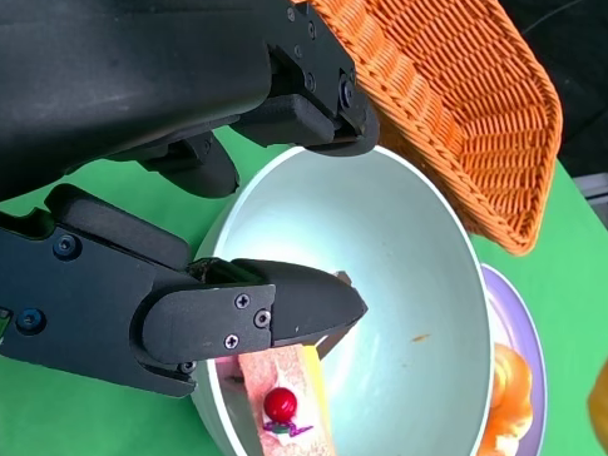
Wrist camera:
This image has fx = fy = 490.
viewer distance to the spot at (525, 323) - 46.6cm
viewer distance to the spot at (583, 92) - 92.1cm
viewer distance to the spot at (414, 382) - 32.0cm
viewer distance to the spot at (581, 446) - 52.8cm
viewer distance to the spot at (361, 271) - 33.9cm
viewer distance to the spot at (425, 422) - 30.1cm
